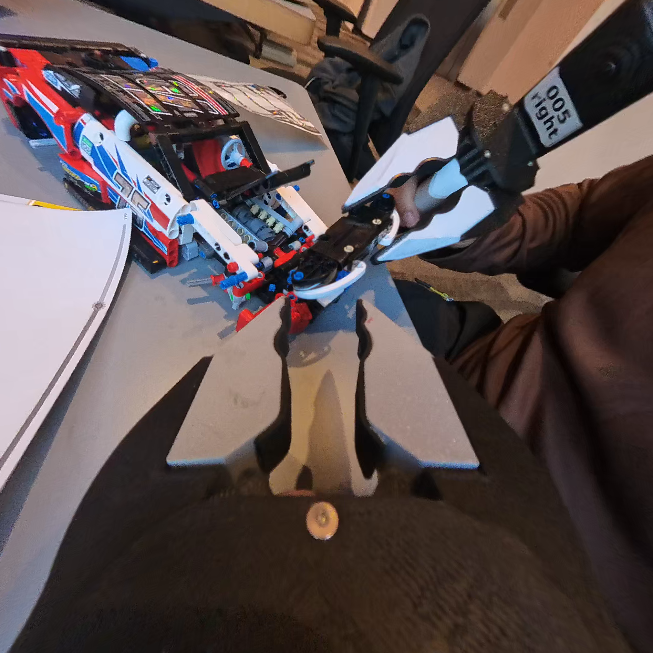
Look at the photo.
[request] Give the range difference of the surface at (268, 127) relative to the surface at (404, 149).
[reply] 17.9 centimeters.
[request] The surface at (69, 236) or the booklet at (48, 300): which one is farther away from the camera?
[reply] The surface at (69, 236).
[request] the depth at the car at (144, 168)?
[reply] 17.0 centimeters.
[request] How far is the car at (144, 168) located from the booklet at (48, 300)?
[reply] 9.4 centimeters.
[request] Camera-wise, the surface at (348, 447) or the surface at (643, 306), which is closer?
[reply] The surface at (348, 447).
[request] I'm wondering how far the surface at (268, 127) is from the surface at (289, 467).
[reply] 39.4 centimeters.
